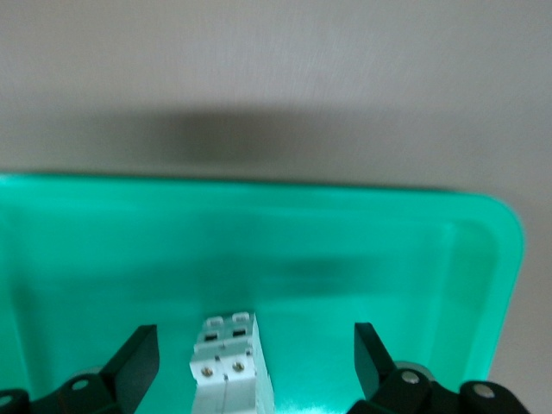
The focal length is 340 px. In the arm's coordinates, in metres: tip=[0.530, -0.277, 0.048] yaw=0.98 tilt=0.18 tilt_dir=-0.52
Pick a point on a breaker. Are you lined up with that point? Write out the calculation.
Breaker: pixel (231, 367)
Going straight down, the gripper lands at: (259, 275)
Gap right in the image ≈ -0.015 m
Gap up in the image ≈ -0.035 m
Image right, in the arm's axes = (cos(yaw), sin(yaw)) = (cos(0.98), sin(0.98)) = (0.557, 0.830)
Image up, in the arm's axes = (-sin(yaw), cos(yaw)) = (-0.830, 0.557)
Move = gap right × image right + gap up × image up = -0.015 × (0.557, 0.830) + (-0.035) × (-0.830, 0.557) = (0.021, -0.032) m
Goal = tip + move = (0.530, -0.277) + (0.021, -0.032) = (0.551, -0.309) m
Length of the move = √(0.021² + (-0.032)²) = 0.038 m
Lined up (within 0.02 m)? 0.038 ≥ 0.02, so no
